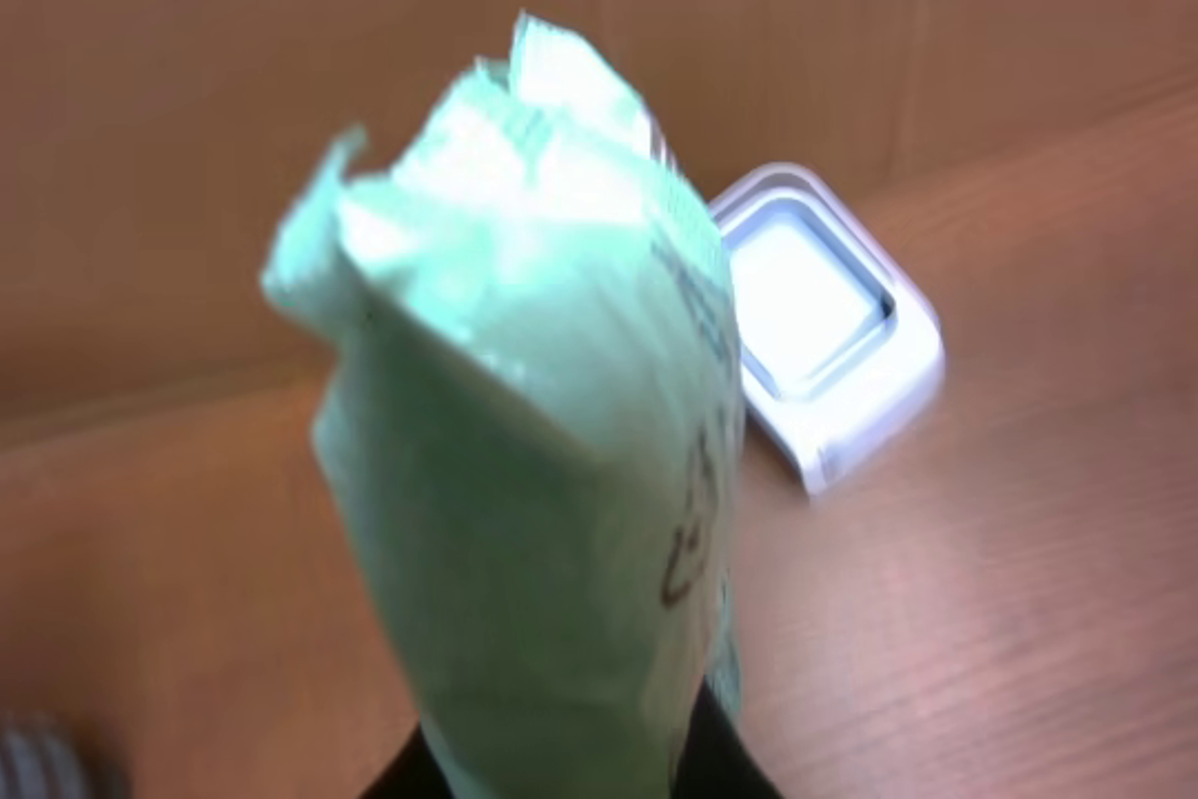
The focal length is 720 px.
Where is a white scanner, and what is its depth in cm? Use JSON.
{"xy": [828, 334], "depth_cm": 32.5}
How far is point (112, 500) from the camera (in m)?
0.48
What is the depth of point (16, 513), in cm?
49.1
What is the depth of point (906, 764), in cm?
31.4
